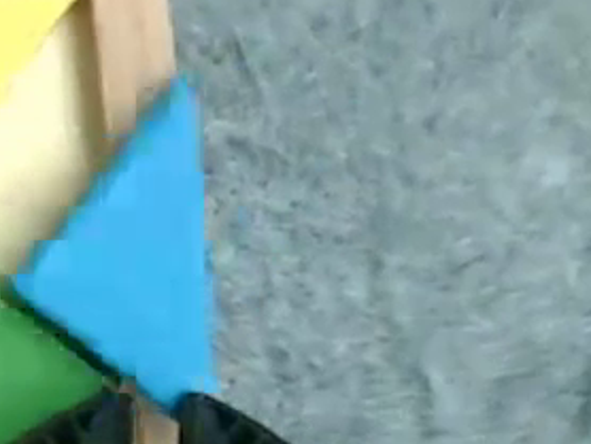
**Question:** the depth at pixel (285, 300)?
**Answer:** Somewhere near 13.9 cm.

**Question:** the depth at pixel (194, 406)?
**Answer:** Somewhere near 12.0 cm.

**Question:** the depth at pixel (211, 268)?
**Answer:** Somewhere near 13.6 cm.

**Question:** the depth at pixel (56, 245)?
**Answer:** Somewhere near 11.7 cm.

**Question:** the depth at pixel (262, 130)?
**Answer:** Somewhere near 13.4 cm.

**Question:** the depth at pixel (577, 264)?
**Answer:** Somewhere near 14.6 cm.

